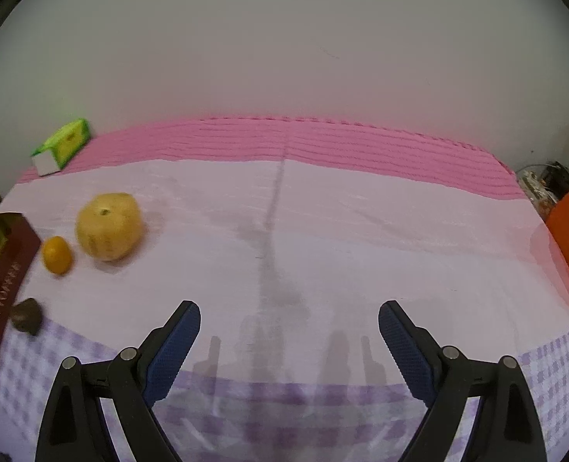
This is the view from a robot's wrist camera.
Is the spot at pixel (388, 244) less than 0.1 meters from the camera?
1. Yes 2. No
2
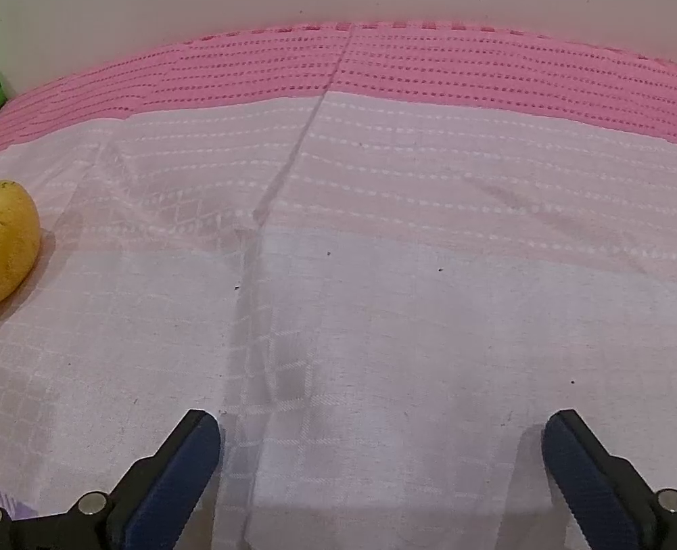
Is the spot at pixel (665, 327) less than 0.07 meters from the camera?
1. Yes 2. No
2
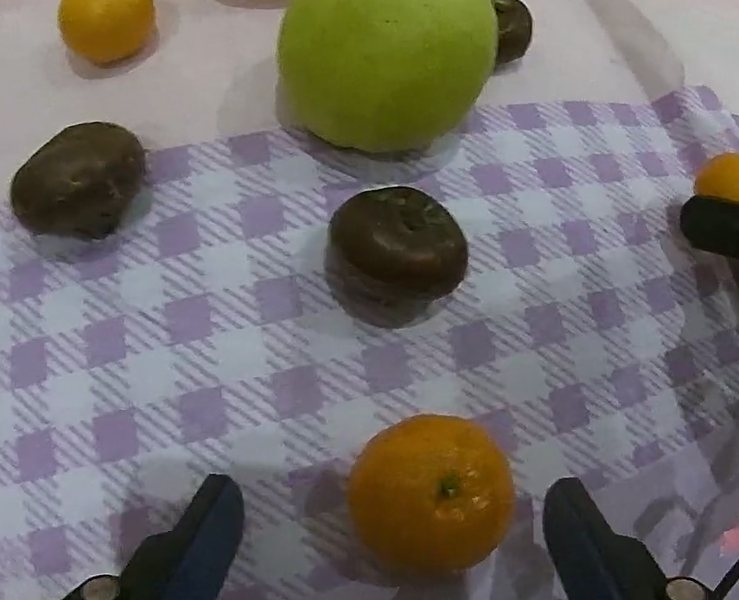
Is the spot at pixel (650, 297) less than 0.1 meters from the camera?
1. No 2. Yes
1
